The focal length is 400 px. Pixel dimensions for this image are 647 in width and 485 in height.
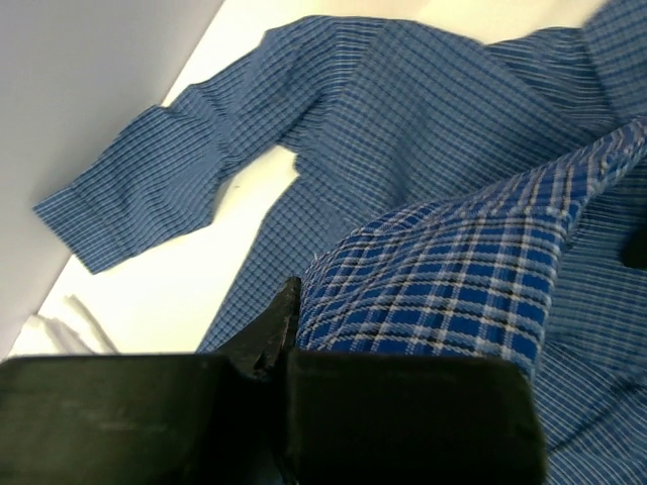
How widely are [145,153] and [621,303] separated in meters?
0.478

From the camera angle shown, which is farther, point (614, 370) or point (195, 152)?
point (195, 152)

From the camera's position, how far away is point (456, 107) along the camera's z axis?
33.8 cm

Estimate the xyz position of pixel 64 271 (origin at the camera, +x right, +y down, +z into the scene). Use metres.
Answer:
(-0.338, 0.033, 0.512)

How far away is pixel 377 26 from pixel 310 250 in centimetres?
21.1

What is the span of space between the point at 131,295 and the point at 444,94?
1.327ft

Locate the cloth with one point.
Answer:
(455, 273)

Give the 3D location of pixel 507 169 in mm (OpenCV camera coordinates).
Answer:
(153, -64, 328)

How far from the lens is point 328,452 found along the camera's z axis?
3.0 centimetres

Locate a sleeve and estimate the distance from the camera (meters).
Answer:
(152, 192), 0.456 meters

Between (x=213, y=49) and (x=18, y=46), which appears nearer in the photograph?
(x=18, y=46)

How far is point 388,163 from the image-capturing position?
340 millimetres

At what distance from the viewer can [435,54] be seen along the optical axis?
0.340 meters

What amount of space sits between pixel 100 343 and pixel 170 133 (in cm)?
26.1

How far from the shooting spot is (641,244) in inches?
10.97

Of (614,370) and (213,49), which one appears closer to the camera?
(614,370)

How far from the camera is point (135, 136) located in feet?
1.437

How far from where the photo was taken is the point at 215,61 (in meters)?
0.442

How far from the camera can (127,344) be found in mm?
469
